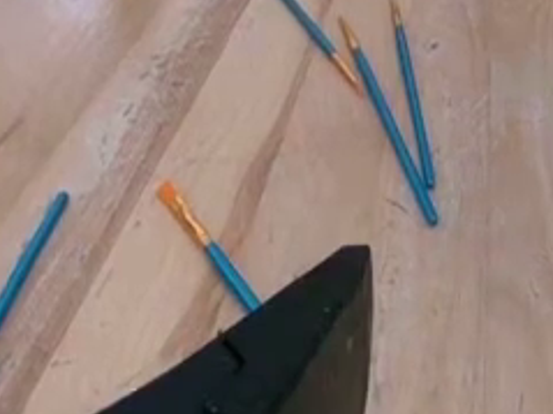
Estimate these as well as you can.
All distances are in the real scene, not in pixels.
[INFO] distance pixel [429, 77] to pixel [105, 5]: 19.3 centimetres
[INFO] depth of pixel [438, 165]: 32.4 centimetres
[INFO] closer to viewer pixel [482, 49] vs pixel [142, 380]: pixel [142, 380]
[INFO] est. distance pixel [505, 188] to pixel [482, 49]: 11.5 centimetres
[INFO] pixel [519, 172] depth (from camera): 31.8 centimetres
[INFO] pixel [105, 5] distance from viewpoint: 44.3 centimetres
